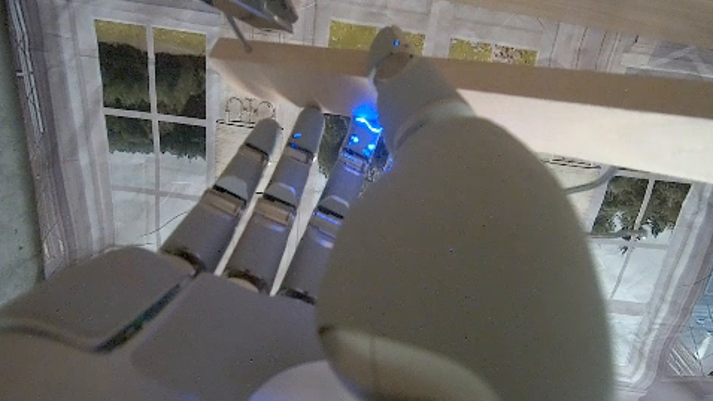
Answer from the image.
Q: Is it the case that the surface at (580, 39) is closer to the camera than the surface at (79, 39)?
A: No
Q: Say the depth of the surface at (648, 288).
A: It's roughly 71.3cm from the lens.
Q: Camera-to-surface at (178, 54) range?
A: Its depth is about 51.3cm.
Q: What depth does the camera see the surface at (149, 60) at?
A: 51.0cm, roughly.
Q: What depth would a depth sensor at the camera report for the surface at (76, 175)?
A: The depth is 54.3cm.
Q: I'd like the distance from the camera to the surface at (308, 40).
A: About 52.8cm.
Q: In the actual world, the surface at (178, 54) is how far from the surface at (580, 39)?
A: roughly 64.5cm
